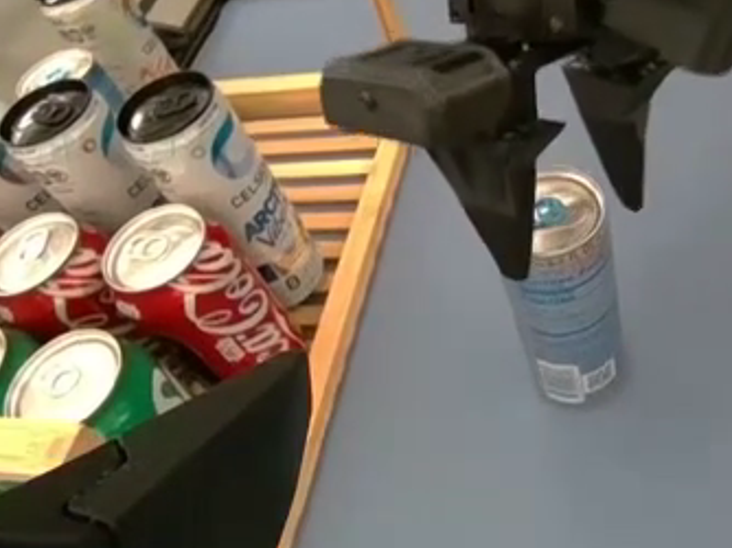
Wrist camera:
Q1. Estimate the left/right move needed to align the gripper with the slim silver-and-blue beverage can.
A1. 2.9 centimeters right

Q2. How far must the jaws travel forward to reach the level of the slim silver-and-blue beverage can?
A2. 18.3 centimeters

